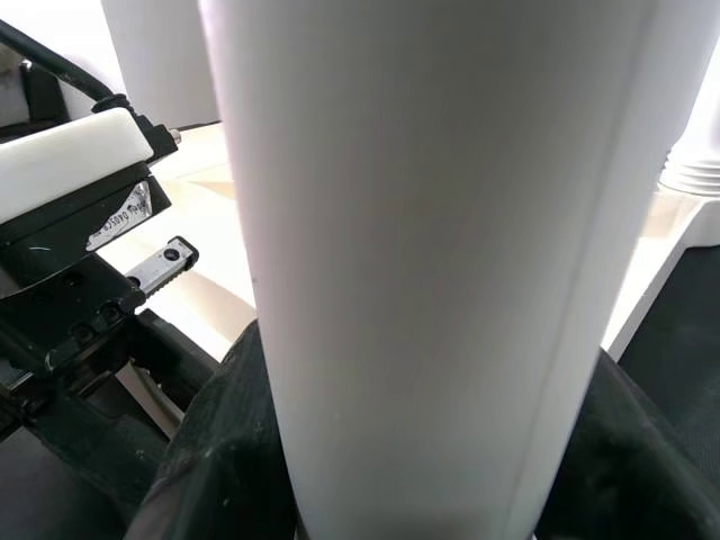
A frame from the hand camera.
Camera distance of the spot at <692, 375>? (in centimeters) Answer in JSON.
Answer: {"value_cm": 27.6}
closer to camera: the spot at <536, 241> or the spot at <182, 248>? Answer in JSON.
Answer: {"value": "spot at <536, 241>"}
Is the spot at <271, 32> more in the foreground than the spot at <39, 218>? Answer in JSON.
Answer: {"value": true}
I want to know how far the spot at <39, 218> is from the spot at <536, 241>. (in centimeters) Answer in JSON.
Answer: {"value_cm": 10.0}
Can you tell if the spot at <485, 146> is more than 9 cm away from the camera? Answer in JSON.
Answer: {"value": false}
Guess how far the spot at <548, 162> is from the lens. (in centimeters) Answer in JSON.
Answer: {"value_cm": 4.6}
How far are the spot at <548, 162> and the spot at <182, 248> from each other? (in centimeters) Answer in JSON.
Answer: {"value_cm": 14.0}
